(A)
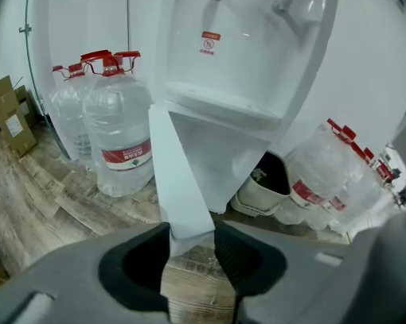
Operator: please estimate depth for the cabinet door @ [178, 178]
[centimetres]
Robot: 12.0 cm
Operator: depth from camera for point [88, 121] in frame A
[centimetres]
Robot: 24.9 cm
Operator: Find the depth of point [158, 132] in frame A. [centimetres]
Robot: 15.6 cm
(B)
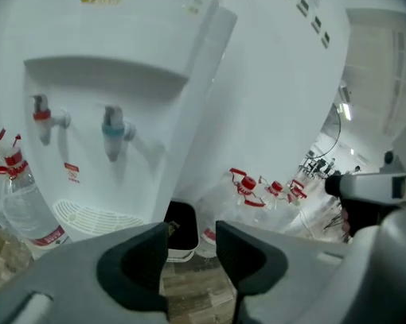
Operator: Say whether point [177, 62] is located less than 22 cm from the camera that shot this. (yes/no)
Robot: yes
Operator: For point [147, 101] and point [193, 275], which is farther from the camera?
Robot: point [193, 275]
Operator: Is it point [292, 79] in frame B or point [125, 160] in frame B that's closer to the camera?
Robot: point [125, 160] in frame B
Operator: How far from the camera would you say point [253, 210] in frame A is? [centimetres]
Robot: 46.0 cm
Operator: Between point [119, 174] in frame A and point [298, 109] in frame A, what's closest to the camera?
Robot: point [298, 109] in frame A
